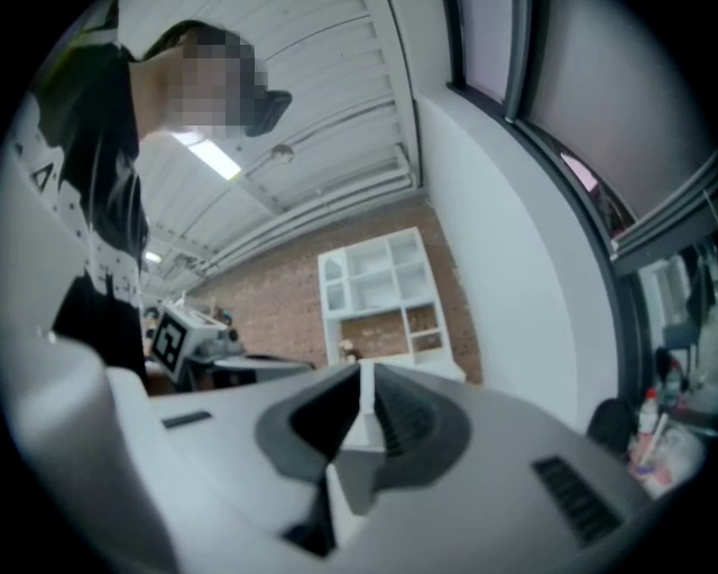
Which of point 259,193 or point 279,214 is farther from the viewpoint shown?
point 279,214

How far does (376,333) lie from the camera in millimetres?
1636

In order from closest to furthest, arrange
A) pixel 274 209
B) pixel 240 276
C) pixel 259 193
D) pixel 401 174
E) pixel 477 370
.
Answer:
pixel 477 370 → pixel 401 174 → pixel 259 193 → pixel 274 209 → pixel 240 276

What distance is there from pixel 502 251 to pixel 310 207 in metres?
1.84

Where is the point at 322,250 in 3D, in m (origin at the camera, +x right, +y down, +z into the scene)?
(-0.555, -0.407, 2.073)

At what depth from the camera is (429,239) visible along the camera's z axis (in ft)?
5.63

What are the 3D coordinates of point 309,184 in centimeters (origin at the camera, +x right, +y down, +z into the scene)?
(-72.0, -124.1, 187.6)

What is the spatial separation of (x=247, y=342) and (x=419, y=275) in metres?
2.54

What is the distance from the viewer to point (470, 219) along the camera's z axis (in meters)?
0.96

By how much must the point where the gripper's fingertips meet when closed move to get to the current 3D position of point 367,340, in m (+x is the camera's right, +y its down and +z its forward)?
(0.022, 0.539, 1.539)

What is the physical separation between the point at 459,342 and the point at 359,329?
3.243ft

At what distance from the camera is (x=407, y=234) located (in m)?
1.50

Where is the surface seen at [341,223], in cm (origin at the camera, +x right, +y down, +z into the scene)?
(-31.7, -76.6, 209.2)

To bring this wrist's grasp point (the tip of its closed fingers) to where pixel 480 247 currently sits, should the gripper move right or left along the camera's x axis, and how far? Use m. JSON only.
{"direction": "right", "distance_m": 0.742}

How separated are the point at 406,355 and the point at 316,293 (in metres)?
1.22

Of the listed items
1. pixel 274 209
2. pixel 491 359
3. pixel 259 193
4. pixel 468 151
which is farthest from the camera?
pixel 274 209

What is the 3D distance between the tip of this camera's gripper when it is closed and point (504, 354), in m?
1.22

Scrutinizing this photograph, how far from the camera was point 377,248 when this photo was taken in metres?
1.66

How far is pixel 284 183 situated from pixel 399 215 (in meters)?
1.48

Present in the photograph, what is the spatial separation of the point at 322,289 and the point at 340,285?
18.6 centimetres

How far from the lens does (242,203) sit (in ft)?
6.01

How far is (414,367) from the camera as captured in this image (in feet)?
3.86

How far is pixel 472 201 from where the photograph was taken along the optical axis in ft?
2.79

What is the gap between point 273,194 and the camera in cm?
188.5

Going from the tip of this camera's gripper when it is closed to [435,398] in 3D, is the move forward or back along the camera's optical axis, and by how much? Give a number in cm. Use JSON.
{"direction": "back", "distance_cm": 4.6}

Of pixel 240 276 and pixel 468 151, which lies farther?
pixel 240 276

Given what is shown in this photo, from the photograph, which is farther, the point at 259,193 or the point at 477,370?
the point at 259,193
